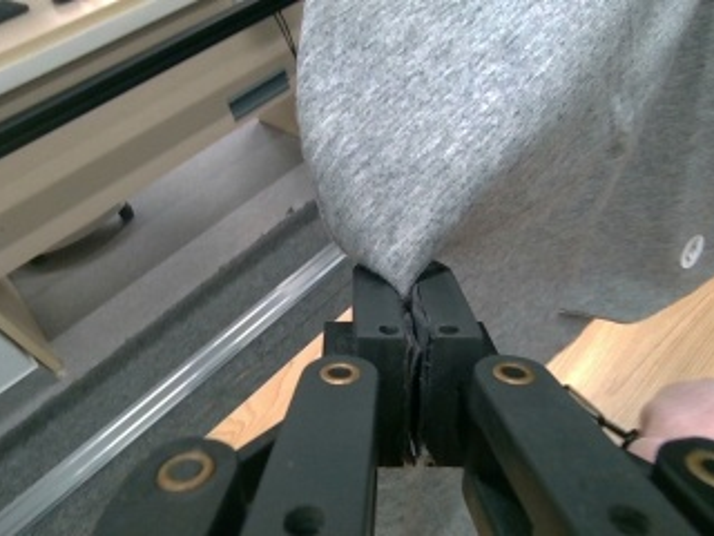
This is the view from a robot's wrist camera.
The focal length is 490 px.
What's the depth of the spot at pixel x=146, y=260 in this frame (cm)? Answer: 155.2 cm or so.
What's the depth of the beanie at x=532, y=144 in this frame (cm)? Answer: 9.7 cm or so.
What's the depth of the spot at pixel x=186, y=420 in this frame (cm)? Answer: 116.1 cm or so.
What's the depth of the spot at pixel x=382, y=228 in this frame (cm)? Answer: 9.9 cm or so.
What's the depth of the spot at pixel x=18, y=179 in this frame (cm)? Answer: 106.2 cm or so.
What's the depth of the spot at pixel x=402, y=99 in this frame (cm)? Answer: 9.5 cm or so.
